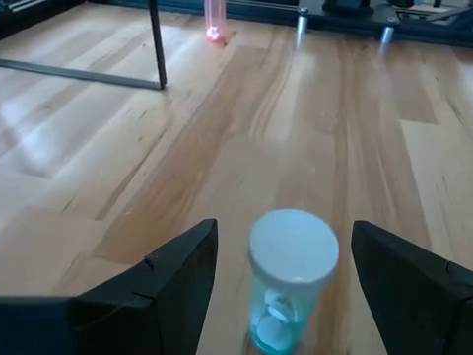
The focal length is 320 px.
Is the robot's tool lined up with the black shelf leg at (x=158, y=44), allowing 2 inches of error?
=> Nope
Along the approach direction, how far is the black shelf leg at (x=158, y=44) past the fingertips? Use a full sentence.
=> Measured along the approach axis, the fingertips are short of the black shelf leg at (x=158, y=44) by 7.3 inches.
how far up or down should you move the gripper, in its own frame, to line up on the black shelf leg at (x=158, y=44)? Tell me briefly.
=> Go 2.8 inches up.
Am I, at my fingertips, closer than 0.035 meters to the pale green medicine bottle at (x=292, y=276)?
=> Yep
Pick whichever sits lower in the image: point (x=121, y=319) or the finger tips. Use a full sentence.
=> In the image, point (x=121, y=319) appears lower than the finger tips.
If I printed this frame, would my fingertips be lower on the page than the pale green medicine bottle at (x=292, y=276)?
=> Nope.
